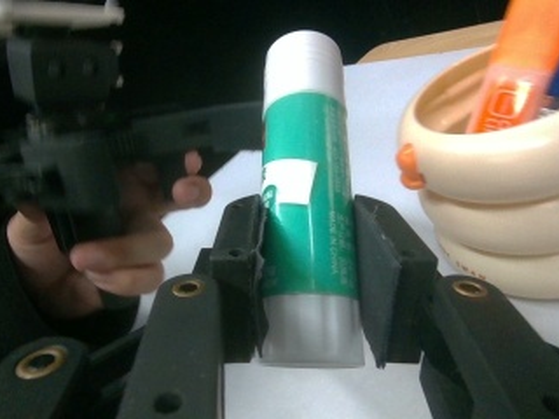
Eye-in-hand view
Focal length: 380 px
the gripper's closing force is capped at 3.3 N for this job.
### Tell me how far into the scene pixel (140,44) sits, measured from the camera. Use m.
1.008 meters.

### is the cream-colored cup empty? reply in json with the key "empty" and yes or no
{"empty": "no"}

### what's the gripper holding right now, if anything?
it's holding a green and white tube that looks like a glue stick, upright between its jaws.

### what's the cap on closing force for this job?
the closing force is capped at 3.3 N.

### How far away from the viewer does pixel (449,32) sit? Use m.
Around 0.531 meters.

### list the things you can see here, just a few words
glue stick, gripper jaws, cream ringed cup, orange item, a hand, black device, white table

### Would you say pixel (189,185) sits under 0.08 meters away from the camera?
nope

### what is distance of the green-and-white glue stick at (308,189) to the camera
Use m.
About 0.084 meters from the camera.

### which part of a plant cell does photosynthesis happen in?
photosynthesis happens in the chloroplasts.

